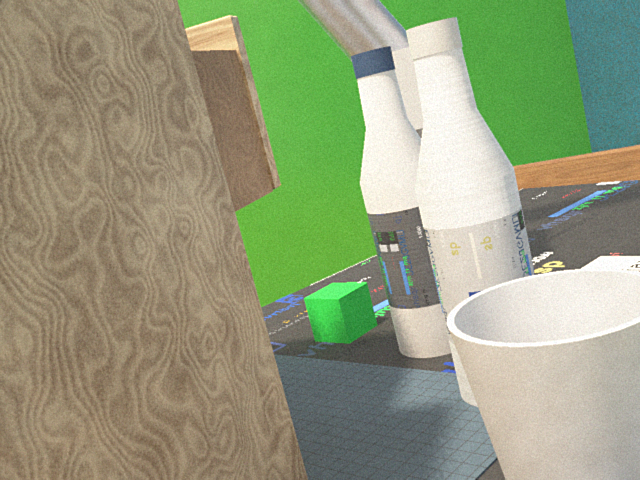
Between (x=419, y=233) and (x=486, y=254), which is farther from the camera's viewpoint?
(x=419, y=233)

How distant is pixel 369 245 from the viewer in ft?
12.689

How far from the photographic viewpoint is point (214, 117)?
428mm

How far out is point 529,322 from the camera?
1.151ft

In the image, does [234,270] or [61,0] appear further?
[234,270]

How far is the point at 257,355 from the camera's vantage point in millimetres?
365

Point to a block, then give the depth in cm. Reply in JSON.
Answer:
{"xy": [341, 312], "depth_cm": 62.0}

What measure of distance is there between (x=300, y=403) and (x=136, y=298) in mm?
270

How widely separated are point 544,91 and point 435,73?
388.8cm

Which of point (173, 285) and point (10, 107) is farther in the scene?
point (173, 285)

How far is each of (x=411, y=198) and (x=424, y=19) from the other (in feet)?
11.484

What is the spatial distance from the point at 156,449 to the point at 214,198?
126mm

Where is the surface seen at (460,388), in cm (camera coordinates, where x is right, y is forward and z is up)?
(9.0, 46.4, -9.5)

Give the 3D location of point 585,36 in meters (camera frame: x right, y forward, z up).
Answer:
(1.439, 3.942, 1.103)

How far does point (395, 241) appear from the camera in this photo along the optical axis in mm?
536

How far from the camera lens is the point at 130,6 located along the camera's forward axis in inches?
12.13

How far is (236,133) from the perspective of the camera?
0.453 m

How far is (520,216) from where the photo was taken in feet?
1.410
